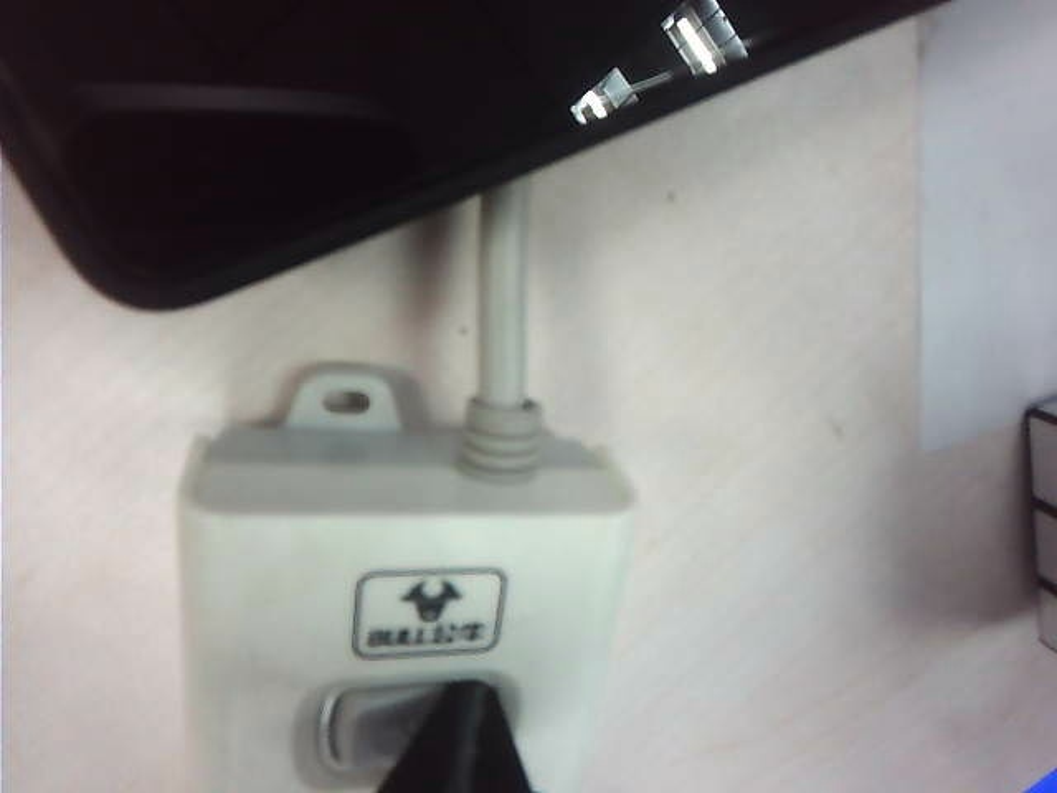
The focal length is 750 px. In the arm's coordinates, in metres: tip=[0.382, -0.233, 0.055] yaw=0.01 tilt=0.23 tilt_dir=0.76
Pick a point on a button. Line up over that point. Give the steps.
Button: at (357, 727)
Spot straight below the gripper: (467, 680)
Offset right in the image ≈ -0.014 m
Offset up in the image ≈ -0.004 m
Image right, in the arm's axes = (cos(yaw), sin(yaw)) = (cos(0.01), sin(0.01)) = (1.000, 0.010)
Image up, in the arm's axes = (-sin(yaw), cos(yaw)) = (-0.010, 1.000)
Move = offset right × image right + offset up × image up = -0.014 × (1.000, 0.010) + (-0.004) × (-0.010, 1.000) = (-0.014, -0.004) m
New position = tip + move = (0.382, -0.233) + (-0.014, -0.004) = (0.368, -0.237) m
Distance to move = √((-0.014)² + (-0.004)²) = 0.015 m
Lined up already (within 0.02 m)? 0.015 < 0.02, so yes
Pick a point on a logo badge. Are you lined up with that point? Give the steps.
Logo badge: at (430, 615)
Spot straight below the gripper: (467, 680)
Offset right in the image ≈ -0.005 m
Offset up in the image ≈ 0.011 m
Image right, in the arm's axes = (cos(yaw), sin(yaw)) = (cos(0.01), sin(0.01)) = (1.000, 0.010)
Image up, in the arm's axes = (-sin(yaw), cos(yaw)) = (-0.010, 1.000)
Move = offset right × image right + offset up × image up = -0.005 × (1.000, 0.010) + 0.011 × (-0.010, 1.000) = (-0.005, 0.011) m
New position = tip + move = (0.382, -0.233) + (-0.005, 0.011) = (0.377, -0.222) m
Distance to move = √((-0.005)² + 0.011²) = 0.012 m
Lined up (within 0.02 m)? 0.012 < 0.02, so yes
